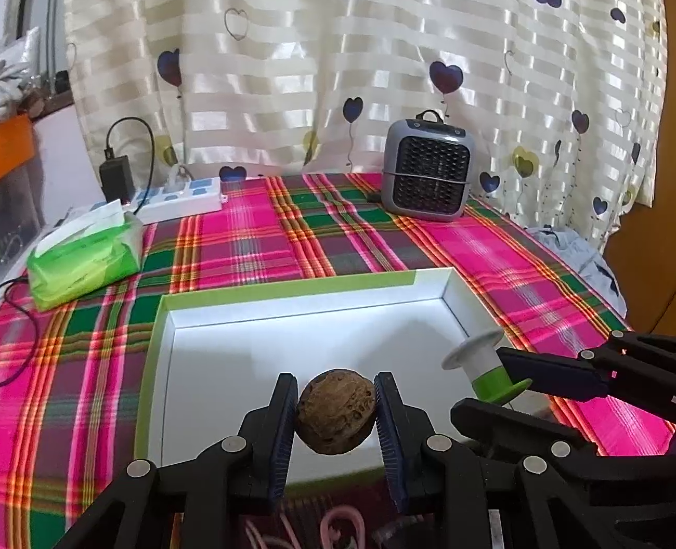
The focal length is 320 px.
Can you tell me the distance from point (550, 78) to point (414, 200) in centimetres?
48.7

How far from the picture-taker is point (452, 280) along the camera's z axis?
10.51 inches

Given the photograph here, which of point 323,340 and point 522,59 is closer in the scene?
point 323,340

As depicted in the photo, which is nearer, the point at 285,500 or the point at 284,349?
the point at 285,500

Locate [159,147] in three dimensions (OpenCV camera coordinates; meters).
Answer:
(-0.273, -0.202, 0.413)

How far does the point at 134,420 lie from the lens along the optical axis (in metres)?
0.164

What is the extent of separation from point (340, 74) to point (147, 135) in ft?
1.008

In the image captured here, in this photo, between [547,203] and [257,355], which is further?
[547,203]

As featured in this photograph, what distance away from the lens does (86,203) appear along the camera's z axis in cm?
42.9

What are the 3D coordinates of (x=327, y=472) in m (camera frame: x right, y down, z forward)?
(-0.006, 0.111, 0.155)

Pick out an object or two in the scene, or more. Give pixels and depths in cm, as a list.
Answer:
- box (459, 301): 25.9 cm
- walnut (336, 412): 9.5 cm
- desk (75, 364): 19.0 cm

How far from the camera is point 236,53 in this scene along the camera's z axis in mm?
362

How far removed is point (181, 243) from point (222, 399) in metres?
0.220

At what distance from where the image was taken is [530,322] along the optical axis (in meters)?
0.269

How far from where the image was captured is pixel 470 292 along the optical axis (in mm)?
244

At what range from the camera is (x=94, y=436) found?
0.482 feet

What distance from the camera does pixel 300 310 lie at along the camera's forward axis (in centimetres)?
25.3

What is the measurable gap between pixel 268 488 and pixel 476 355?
0.335 feet
